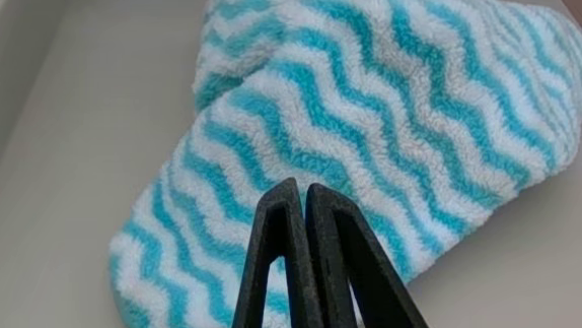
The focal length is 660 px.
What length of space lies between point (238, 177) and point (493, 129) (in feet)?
0.345

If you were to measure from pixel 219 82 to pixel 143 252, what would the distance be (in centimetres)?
7.6

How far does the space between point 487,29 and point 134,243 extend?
16.5cm

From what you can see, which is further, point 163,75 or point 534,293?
point 163,75

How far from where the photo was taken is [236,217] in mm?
245

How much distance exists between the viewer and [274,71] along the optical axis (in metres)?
0.243

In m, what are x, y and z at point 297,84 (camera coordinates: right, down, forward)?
(0.002, -0.028, 0.241)

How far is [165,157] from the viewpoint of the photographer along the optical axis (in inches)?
13.57

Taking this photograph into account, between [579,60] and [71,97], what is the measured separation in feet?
0.889

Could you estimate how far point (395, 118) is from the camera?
0.845 feet

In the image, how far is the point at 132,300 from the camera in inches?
9.91

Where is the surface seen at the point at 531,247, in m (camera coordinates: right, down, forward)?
(0.111, 0.039, 0.305)

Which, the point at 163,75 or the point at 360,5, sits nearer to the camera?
the point at 360,5

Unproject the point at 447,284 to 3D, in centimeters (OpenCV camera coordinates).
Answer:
(6.8, 5.3, 28.7)

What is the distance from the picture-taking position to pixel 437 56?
10.10 inches

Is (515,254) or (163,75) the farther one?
(163,75)

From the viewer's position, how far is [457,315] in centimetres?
27.6

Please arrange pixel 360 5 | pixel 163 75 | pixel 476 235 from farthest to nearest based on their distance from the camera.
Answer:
pixel 163 75
pixel 476 235
pixel 360 5

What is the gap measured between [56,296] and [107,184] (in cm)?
7.0

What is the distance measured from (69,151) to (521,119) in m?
0.224

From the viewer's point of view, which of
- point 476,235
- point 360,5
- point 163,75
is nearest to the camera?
point 360,5

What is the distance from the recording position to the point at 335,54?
24.6cm

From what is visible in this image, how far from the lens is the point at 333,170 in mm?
247
